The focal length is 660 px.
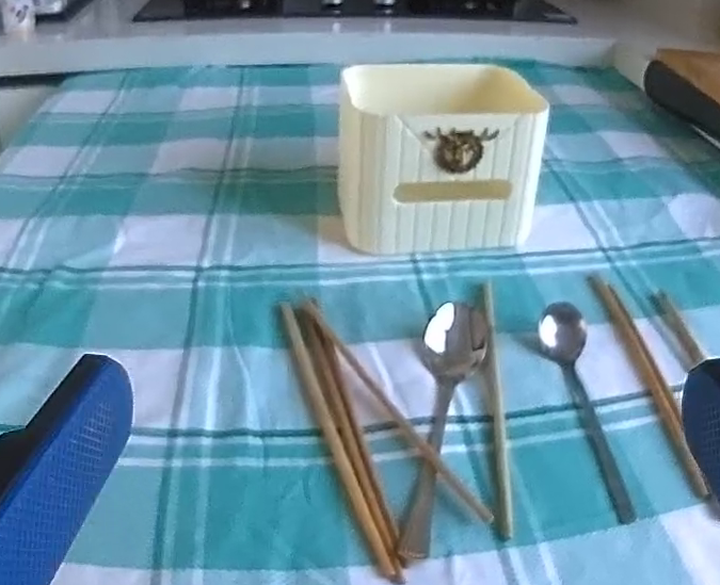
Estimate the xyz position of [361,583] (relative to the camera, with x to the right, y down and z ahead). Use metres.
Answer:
(-0.001, 0.145, 0.305)

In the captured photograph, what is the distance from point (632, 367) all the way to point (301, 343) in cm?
22.9

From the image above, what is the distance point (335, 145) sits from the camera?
712mm

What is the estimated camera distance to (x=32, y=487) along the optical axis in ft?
0.269

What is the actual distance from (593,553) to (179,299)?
1.096ft

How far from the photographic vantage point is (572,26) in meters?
1.002

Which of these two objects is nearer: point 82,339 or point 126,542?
point 126,542

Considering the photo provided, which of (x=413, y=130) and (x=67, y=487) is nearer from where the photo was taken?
(x=67, y=487)

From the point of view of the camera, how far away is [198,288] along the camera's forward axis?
49.8 cm

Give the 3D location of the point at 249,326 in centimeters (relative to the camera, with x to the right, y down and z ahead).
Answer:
(-7.8, 2.5, 46.5)

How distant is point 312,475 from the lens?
36.2cm

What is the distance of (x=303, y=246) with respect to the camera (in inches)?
21.72

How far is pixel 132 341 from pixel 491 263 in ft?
0.941

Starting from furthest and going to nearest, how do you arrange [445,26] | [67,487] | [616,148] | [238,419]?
[445,26] → [616,148] → [238,419] → [67,487]

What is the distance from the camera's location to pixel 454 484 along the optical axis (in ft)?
1.163

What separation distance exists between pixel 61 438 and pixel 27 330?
0.406 m

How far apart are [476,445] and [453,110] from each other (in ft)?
1.110

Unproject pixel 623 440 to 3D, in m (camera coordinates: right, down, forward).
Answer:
(0.160, 0.097, 0.380)

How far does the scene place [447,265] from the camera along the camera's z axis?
1.745 feet

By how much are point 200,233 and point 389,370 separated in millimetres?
226

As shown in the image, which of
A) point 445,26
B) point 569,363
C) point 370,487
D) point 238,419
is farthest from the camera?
point 445,26

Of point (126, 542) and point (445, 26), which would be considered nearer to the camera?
point (126, 542)

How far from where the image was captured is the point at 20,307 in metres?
0.465
